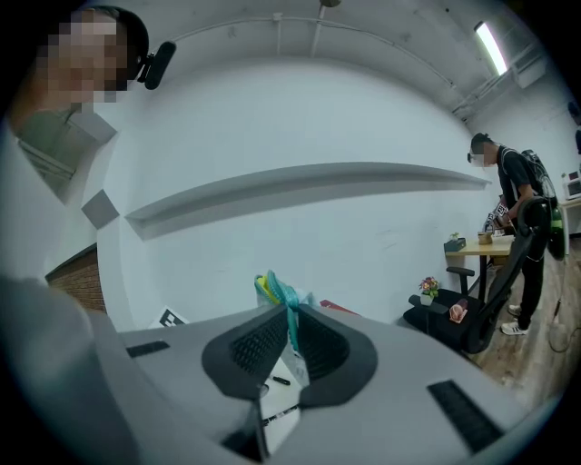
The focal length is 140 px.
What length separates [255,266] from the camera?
713 millimetres

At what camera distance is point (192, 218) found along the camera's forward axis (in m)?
0.700

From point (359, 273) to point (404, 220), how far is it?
1.768 feet

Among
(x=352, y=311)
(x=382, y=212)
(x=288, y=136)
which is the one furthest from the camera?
(x=382, y=212)

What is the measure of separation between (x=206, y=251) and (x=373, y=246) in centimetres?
99.8

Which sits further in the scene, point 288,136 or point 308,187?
point 308,187

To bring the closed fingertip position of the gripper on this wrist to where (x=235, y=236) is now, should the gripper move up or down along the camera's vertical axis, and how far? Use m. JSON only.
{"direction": "up", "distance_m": 0.042}

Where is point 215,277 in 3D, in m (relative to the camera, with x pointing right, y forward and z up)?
(-0.428, 0.685, -0.238)

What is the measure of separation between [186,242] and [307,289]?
74.9 centimetres

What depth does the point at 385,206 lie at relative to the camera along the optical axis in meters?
0.828

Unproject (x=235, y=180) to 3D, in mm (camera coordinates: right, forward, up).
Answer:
(-281, 621, 268)

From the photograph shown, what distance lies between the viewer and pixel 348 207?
0.797 meters

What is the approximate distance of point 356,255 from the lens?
773 millimetres

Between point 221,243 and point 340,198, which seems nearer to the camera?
point 221,243

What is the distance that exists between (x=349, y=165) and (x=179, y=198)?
0.963 meters

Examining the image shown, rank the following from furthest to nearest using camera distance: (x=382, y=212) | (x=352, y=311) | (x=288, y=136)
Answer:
(x=382, y=212) → (x=352, y=311) → (x=288, y=136)

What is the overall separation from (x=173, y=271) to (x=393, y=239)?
4.673ft

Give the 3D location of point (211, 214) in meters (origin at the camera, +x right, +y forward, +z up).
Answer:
(-0.461, 0.714, 0.113)

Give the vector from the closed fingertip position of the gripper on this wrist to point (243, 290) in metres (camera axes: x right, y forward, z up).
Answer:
(-0.259, 0.588, -0.250)

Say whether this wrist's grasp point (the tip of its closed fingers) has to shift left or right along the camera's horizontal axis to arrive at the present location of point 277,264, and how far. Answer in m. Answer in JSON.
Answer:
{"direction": "left", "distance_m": 0.076}

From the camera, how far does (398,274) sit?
79.2 cm

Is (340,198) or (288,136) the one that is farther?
(340,198)

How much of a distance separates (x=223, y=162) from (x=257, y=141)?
20.6cm

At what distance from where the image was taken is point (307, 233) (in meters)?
0.756

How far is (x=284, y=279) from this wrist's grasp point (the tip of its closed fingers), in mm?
644

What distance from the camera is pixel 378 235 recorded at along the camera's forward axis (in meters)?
0.801

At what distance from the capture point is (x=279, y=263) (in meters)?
0.726
